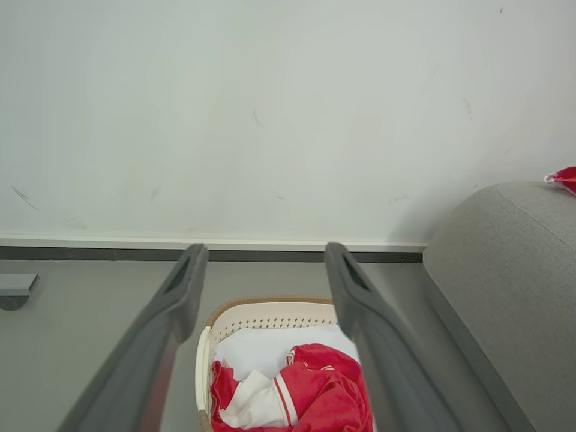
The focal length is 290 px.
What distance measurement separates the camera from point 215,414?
0.38 metres

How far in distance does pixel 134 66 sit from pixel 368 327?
1.860 ft

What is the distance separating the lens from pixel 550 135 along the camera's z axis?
724mm

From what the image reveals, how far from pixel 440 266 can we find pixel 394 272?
19.0 cm

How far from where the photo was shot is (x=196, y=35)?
1.556 ft

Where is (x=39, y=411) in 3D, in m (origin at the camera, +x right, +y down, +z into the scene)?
(-0.400, 0.317, 0.407)

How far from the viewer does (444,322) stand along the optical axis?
2.222 ft

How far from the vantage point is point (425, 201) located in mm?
775

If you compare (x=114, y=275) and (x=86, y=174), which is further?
(x=114, y=275)

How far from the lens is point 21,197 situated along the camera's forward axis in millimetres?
560

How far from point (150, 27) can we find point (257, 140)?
0.855 feet

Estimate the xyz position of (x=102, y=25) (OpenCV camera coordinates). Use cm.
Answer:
(-29.2, -30.3, 43.8)

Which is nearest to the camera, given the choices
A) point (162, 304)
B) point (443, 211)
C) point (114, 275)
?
point (162, 304)

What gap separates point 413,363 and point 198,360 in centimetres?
37.1

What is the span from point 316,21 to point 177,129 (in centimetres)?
30.7

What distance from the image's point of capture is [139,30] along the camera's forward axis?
45.3 cm

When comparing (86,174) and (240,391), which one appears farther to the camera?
(86,174)

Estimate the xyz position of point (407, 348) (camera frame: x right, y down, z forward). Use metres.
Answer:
(0.027, 0.030, 0.066)

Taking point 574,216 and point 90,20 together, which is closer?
point 90,20

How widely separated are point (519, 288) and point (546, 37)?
1.585 ft

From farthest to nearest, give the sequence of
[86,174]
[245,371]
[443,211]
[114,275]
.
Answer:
[443,211] → [114,275] → [86,174] → [245,371]

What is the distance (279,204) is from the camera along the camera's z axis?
698 millimetres

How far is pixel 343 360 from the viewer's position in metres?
0.47
